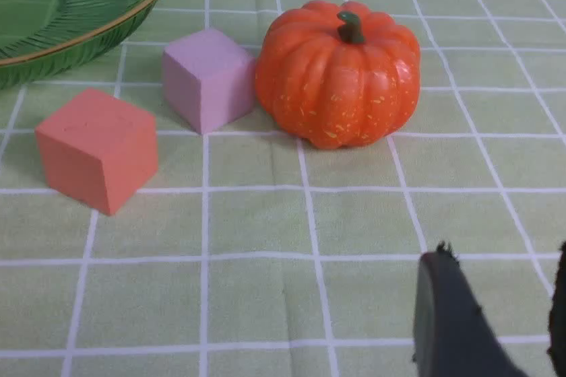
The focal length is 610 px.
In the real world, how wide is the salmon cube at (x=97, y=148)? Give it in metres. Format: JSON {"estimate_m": 0.054}
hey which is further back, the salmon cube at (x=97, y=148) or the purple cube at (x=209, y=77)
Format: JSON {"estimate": "purple cube"}
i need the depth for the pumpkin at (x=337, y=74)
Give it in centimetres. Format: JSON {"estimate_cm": 27.7}
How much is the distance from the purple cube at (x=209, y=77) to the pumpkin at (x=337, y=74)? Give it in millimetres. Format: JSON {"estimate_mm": 61}
